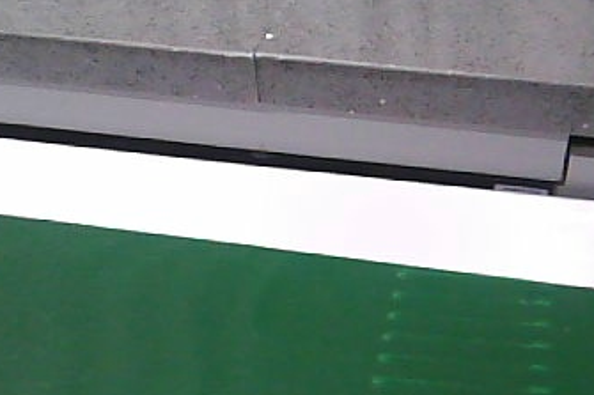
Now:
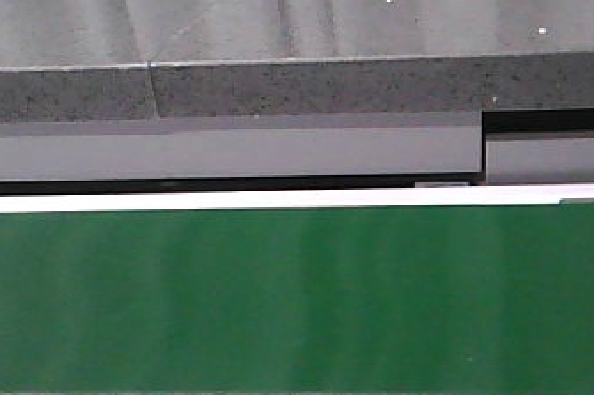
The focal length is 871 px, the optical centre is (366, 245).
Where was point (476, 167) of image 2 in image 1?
[557, 177]
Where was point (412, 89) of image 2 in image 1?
[505, 107]
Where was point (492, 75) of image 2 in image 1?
[586, 104]
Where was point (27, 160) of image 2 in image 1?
[130, 121]
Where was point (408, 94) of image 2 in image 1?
[501, 112]
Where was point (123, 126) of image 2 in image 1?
[223, 103]
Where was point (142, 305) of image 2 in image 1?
[250, 369]
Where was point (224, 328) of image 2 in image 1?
out of view
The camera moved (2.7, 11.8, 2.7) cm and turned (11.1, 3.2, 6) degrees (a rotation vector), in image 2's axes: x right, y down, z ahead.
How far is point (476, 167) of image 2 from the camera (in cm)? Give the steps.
Match in image 1: (557, 177)
Lens distortion: small
Without the rotation = (557, 177) rotated by (-11.1, -3.2, -6) degrees = (508, 329)
Parallax in y = 329 - 167 = 162 px
Pixels from centre = 329 - 245 = 84 px
Depth = (focal length * move down - pixels from centre * move ahead) / parallax = (871 * 11.8 - 84 * 2.7) / 162 = (10277.8 - 226.8) / 162 = 10051 / 162 = 62.0 cm
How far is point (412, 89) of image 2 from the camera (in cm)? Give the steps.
Match in image 1: (505, 107)
Lens distortion: small
Without the rotation = (505, 107) rotated by (-11.1, -3.2, -6) degrees = (448, 266)
Parallax in y = 266 - 89 = 177 px
Pixels from centre = 266 - 245 = 21 px
Depth = (focal length * move down - pixels from centre * move ahead) / parallax = (871 * 11.8 - 21 * 2.7) / 177 = (10277.8 - 56.7) / 177 = 10221.1 / 177 = 57.7 cm
